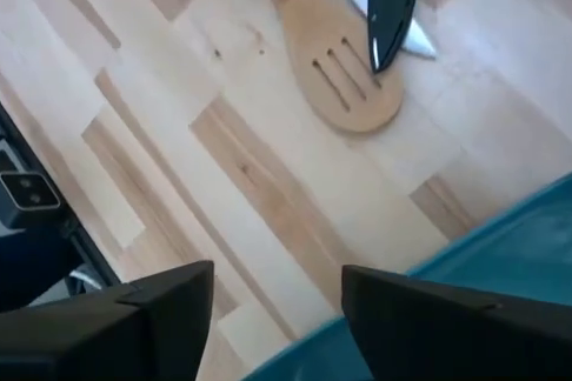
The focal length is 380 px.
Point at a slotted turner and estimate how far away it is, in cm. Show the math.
Pixel: (354, 98)
Opposite edges: (298, 82), (366, 37)
Apparent span = √((366 - 298)² + (82 - 37)²) = 82 px
True span ≈ 5.5 cm
Distance from the camera = focal length · true span / apparent span = 380 · 5.5 / 82 = 25.5 cm
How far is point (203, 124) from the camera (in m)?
0.31
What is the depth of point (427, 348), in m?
0.07
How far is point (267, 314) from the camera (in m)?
0.30
